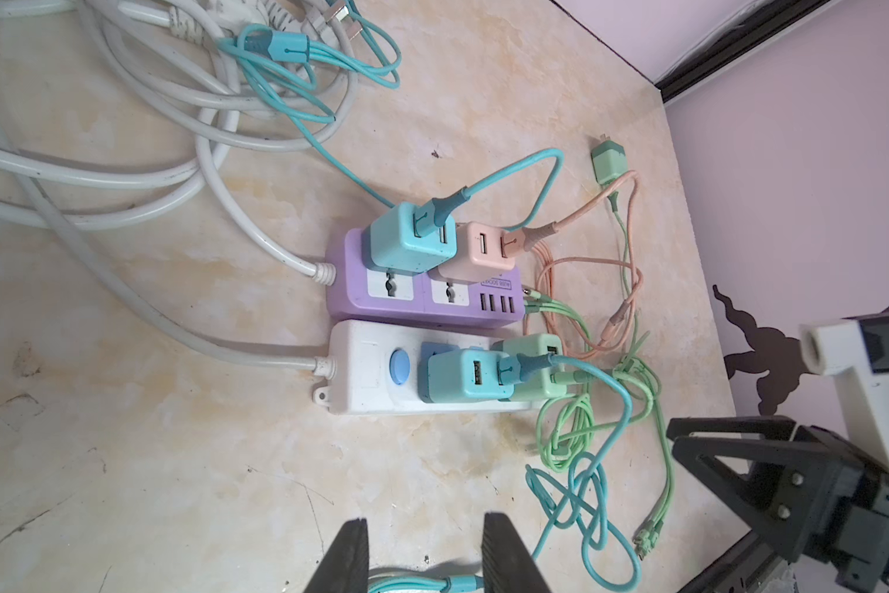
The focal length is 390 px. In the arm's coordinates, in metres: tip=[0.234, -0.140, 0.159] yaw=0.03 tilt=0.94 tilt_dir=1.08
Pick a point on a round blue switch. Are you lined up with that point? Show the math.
Round blue switch: at (398, 369)
Going straight down, the gripper lands at: (263, 493)
Gap right in the picture ≈ 0.064 m
Gap up in the picture ≈ 0.064 m
Picture right, in the arm's axes = (cos(yaw), sin(yaw)) = (cos(0.03), sin(0.03)) = (1.000, 0.030)
Picture up, in the arm's axes = (-sin(yaw), cos(yaw)) = (-0.030, 1.000)
Move = gap right * picture right + gap up * picture up = 0.064 * (1.000, 0.030) + 0.064 * (-0.030, 1.000) = (0.062, 0.066) m
New position = tip + move = (0.234, -0.140) + (0.062, 0.066) = (0.296, -0.074) m
Length of the move = sqrt(0.062^2 + 0.066^2) = 0.091 m
Lined up (within 0.02 m)? 0.091 >= 0.02, so no
